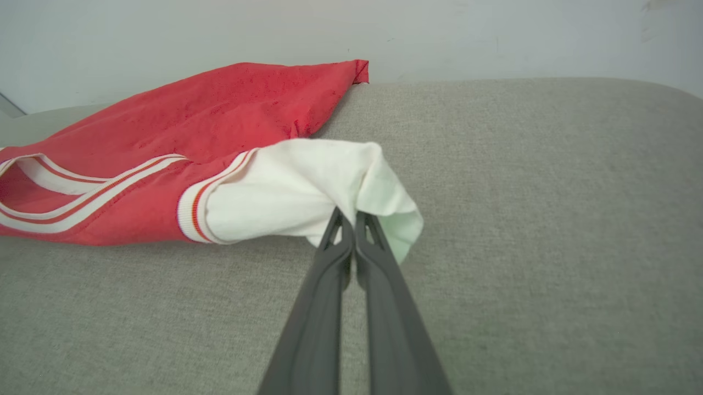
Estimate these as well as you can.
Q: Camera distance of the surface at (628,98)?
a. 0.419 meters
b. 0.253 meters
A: b. 0.253 meters
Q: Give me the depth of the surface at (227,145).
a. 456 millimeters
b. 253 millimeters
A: b. 253 millimeters
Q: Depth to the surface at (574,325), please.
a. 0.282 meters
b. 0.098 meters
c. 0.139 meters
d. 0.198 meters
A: c. 0.139 meters
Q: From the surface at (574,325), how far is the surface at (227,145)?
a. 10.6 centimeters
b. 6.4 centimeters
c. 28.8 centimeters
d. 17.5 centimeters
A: c. 28.8 centimeters
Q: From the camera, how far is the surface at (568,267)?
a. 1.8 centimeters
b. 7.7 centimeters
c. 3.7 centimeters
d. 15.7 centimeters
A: d. 15.7 centimeters
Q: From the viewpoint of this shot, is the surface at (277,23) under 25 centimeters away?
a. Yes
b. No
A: b. No
